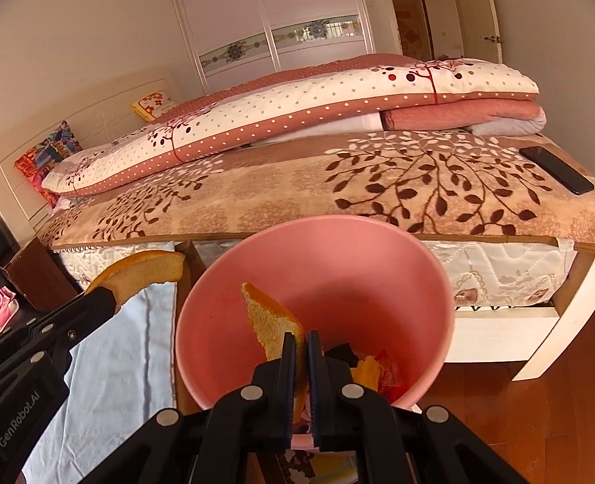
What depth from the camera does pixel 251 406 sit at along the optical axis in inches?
2.58

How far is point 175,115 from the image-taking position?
1.42 meters

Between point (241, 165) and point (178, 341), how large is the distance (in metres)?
0.41

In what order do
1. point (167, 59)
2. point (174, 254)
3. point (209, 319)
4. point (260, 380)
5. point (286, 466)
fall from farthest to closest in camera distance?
1. point (167, 59)
2. point (286, 466)
3. point (209, 319)
4. point (174, 254)
5. point (260, 380)

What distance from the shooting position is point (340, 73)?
1.547 feet

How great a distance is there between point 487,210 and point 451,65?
1.125 ft

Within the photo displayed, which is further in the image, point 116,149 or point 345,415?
point 116,149

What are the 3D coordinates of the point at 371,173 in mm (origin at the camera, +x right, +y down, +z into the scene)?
(108, -102, 381)

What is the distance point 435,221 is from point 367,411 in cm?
30.2

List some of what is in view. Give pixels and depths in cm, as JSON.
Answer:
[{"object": "pink bin", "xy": [415, 281], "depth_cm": 23.2}]

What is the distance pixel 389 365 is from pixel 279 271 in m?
0.17

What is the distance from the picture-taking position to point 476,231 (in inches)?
11.41

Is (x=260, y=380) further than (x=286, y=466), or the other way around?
(x=286, y=466)

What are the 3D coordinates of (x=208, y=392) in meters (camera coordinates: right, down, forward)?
(-0.064, 0.105, 0.163)

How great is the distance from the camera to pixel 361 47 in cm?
190.4

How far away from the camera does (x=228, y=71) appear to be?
233.9cm

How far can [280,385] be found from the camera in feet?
0.25

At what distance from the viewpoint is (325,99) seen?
1.568 feet
